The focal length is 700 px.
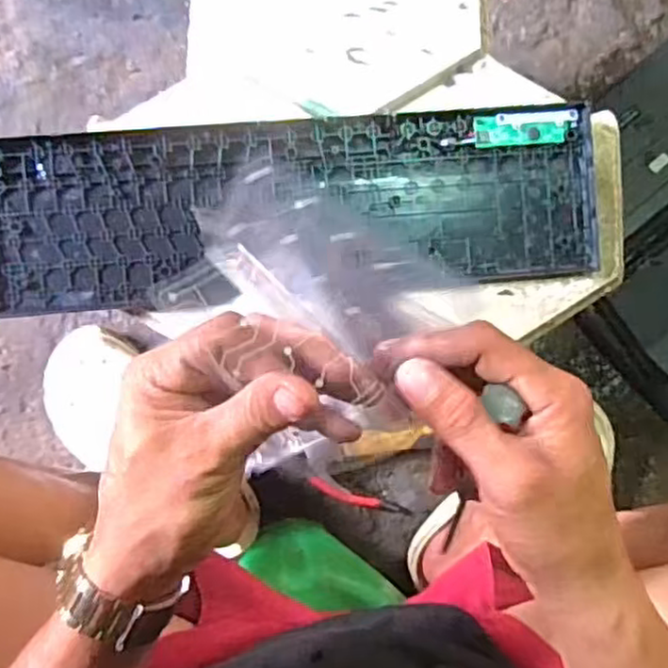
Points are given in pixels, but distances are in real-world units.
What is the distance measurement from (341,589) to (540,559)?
349 millimetres

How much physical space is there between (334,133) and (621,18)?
1.588 ft

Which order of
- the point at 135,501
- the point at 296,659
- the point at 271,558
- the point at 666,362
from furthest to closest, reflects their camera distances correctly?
1. the point at 666,362
2. the point at 271,558
3. the point at 296,659
4. the point at 135,501

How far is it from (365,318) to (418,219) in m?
0.082

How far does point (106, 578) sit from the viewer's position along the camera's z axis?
0.293 metres

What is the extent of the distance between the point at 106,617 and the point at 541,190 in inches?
15.78

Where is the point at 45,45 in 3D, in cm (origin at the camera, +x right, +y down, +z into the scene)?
(-30.5, -30.5, 73.4)

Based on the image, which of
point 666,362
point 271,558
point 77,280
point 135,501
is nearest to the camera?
point 135,501

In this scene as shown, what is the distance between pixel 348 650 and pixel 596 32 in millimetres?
701

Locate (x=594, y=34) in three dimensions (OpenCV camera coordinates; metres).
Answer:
(0.293, -0.336, 0.787)

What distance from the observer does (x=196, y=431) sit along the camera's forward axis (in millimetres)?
285

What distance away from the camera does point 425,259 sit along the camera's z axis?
0.511 meters

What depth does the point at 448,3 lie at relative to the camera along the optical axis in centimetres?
51.8

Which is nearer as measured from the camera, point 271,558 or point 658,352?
point 271,558

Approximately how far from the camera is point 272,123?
1.618ft

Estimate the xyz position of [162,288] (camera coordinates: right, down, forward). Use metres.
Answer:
(-0.123, -0.032, 0.500)

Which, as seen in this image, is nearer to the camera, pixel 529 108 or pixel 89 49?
pixel 529 108

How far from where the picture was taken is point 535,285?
0.521 meters

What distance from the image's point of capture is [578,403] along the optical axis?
0.302 metres

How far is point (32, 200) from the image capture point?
0.484m

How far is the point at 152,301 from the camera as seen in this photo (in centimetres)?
50.2

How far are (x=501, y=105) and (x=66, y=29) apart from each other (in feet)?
1.591
